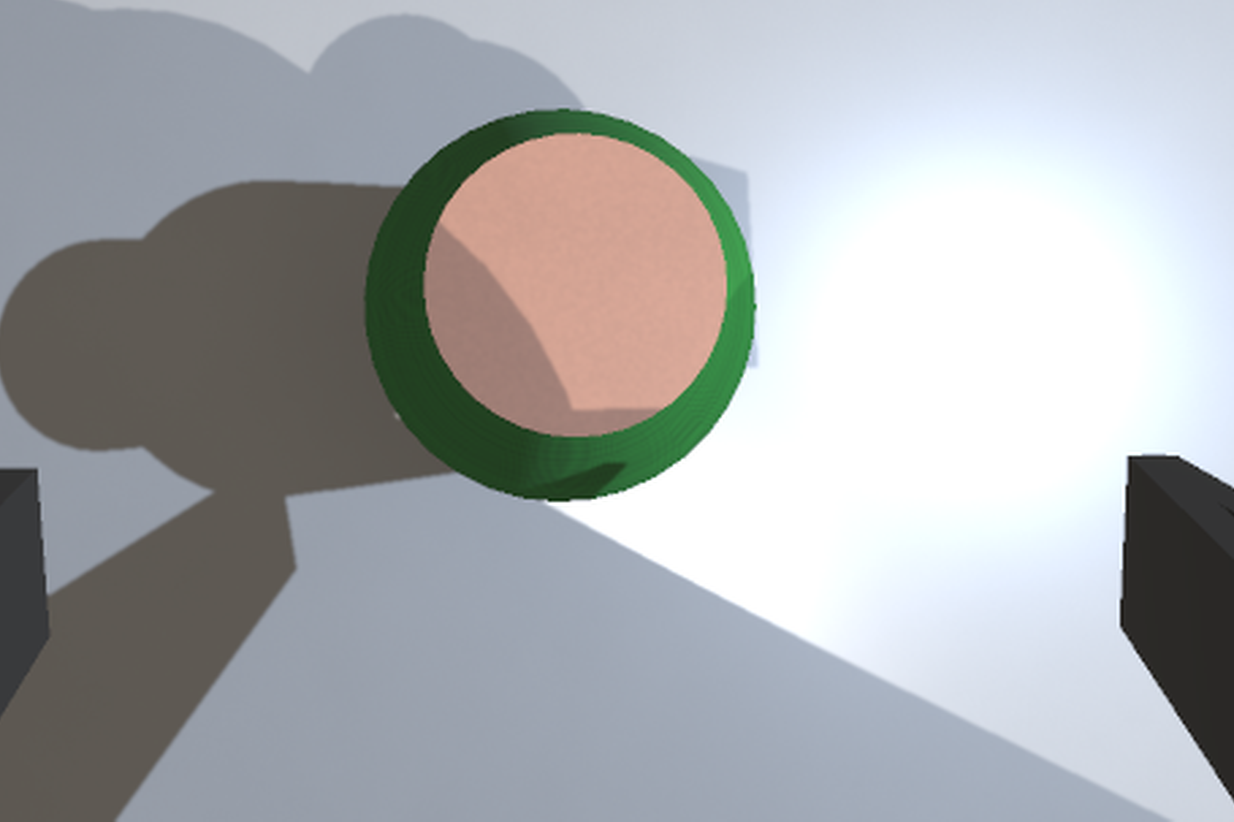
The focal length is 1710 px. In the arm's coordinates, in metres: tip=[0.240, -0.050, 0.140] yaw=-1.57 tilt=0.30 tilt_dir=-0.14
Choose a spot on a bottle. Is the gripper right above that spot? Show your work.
Bottle: at (560, 305)
Spot straight below the gripper: (553, 484)
Error right in the image ≈ 0.000 m
Error up in the image ≈ 0.020 m
Image right, in the arm's axes = (cos(yaw), sin(yaw)) = (cos(-1.57), sin(-1.57)) = (0.001, -1.000)
Image up, in the arm's axes = (-sin(yaw), cos(yaw)) = (1.000, 0.001)
Move = error right × image right + error up × image up = 0.000 × (0.001, -1.000) + 0.020 × (1.000, 0.001) = (0.020, 0.000) m
Target = tip + move = (0.240, -0.050) + (0.020, 0.000) = (0.260, -0.050) m
Distance to move = √(0.020² + 0.000²) = 0.02000 m
Lined up (within 0.02 m)? 0.02000 ≥ 0.02, so no
